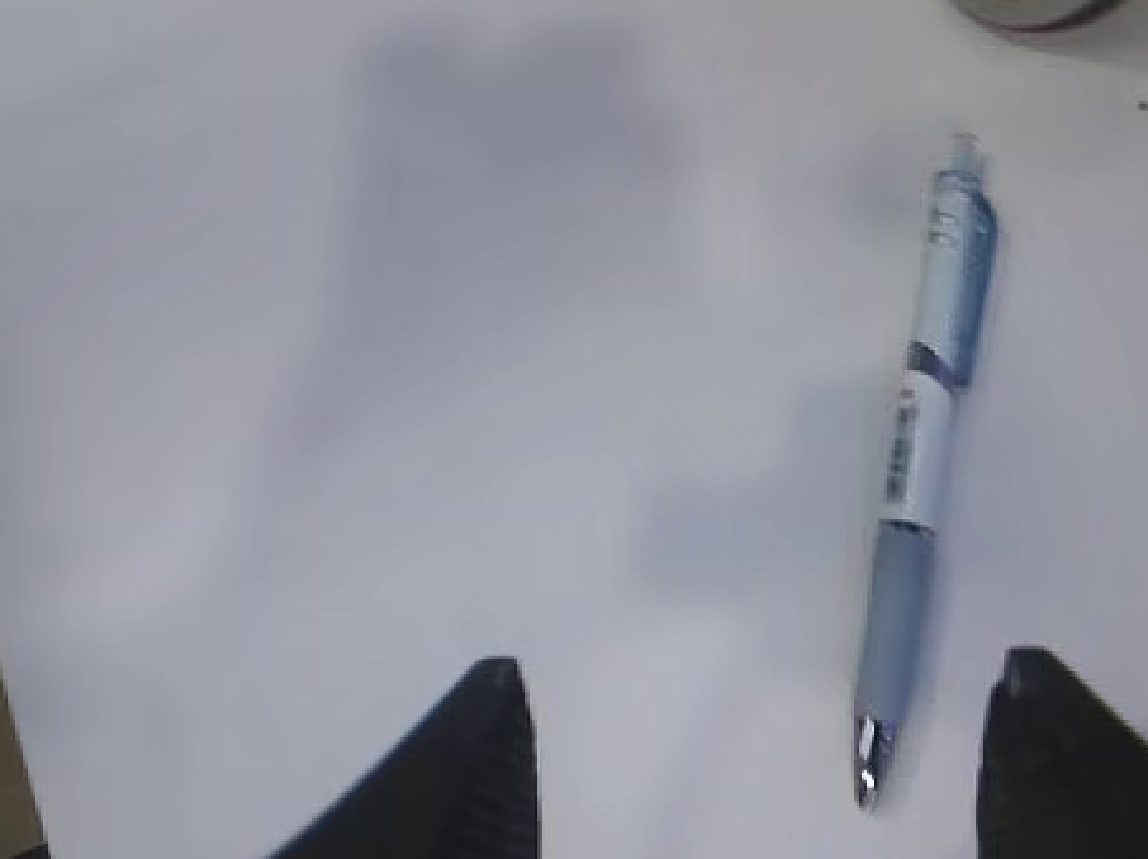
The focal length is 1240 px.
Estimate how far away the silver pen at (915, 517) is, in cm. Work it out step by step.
Real size ≈ 15.6 cm
Edges: (869, 807), (975, 142)
Size in the image = √((975 - 869)² + (807 - 142)²) = 673 px
Depth = focal length × real size / size in the image = 1240 × 15.6 / 673 = 28.7 cm
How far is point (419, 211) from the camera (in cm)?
31.1
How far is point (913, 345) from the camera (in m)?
0.277
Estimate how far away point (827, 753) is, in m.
0.256
